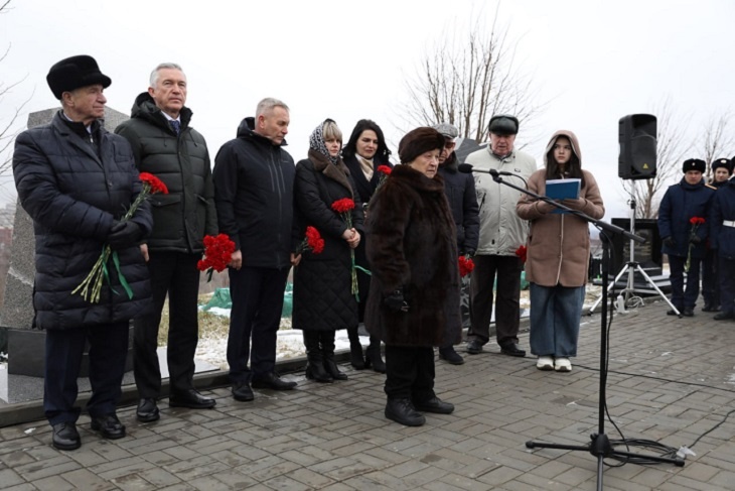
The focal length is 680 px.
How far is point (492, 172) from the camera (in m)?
4.143
